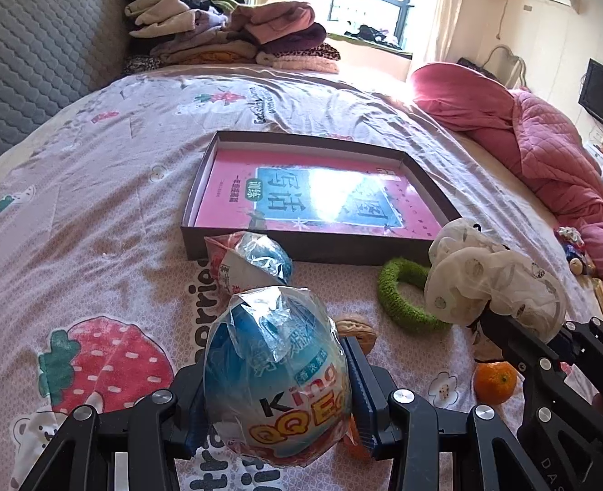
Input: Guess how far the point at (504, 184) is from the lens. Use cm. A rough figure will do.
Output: 56
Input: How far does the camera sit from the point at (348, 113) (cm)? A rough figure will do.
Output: 60
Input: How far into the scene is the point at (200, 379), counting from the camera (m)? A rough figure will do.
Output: 0.08
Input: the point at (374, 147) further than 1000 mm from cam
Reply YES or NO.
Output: NO
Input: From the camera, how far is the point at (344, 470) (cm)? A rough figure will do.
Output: 13
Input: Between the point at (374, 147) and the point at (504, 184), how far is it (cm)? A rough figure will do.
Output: 41
